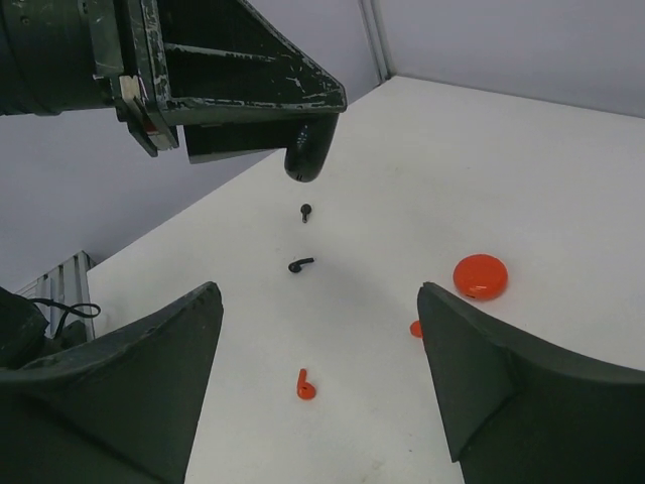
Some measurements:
[request] Could you tell me the width of the red disc at (480, 276)?
[reply] 4.7 centimetres
